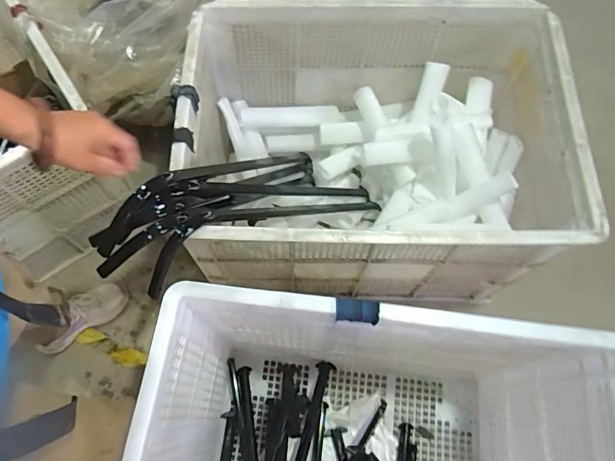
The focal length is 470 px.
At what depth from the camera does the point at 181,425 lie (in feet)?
2.678

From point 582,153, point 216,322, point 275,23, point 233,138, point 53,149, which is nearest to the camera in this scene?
point 53,149

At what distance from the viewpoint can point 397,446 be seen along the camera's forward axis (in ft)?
3.698

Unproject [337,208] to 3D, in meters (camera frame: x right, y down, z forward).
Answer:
(0.078, -0.058, 1.251)

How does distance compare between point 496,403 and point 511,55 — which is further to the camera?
point 511,55

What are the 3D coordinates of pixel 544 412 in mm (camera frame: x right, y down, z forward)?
(426, 328, 862)

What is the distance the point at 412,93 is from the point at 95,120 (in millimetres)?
1055

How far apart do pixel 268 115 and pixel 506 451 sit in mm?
1005

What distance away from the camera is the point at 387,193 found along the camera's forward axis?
138.0cm

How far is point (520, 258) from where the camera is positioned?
1.017 meters

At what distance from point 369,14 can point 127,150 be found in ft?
2.421

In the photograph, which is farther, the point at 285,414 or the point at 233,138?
the point at 233,138

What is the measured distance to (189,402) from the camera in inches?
33.23

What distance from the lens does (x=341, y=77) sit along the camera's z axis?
1299 mm

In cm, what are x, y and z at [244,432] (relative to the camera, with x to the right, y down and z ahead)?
(-15.4, 49.0, 112.1)

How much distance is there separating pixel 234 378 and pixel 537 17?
1126mm

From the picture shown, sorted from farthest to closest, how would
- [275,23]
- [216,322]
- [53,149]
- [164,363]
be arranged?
[275,23]
[216,322]
[164,363]
[53,149]

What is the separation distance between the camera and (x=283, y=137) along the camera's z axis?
1.391 m

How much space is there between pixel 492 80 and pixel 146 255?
109.8 centimetres

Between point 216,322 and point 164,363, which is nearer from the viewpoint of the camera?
point 164,363

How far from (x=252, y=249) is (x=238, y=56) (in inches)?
20.83

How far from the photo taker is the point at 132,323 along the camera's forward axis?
1.306 meters

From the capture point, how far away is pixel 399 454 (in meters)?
1.118
